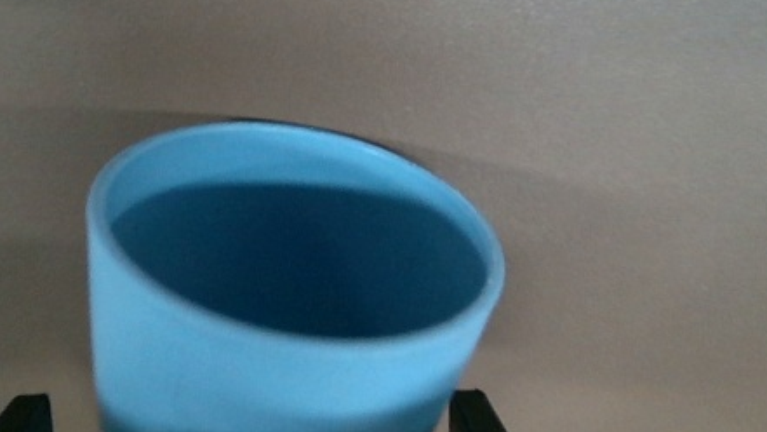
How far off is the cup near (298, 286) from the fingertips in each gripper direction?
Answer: 0.4in right, 1.0in up, 0.4in forward.
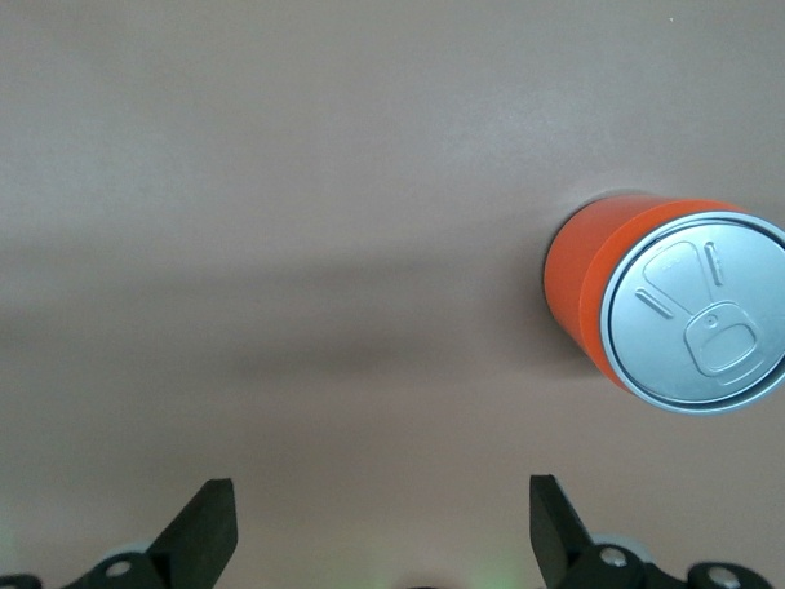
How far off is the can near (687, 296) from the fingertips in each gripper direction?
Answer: 8.8in right, 1.5in up, 8.8in forward.
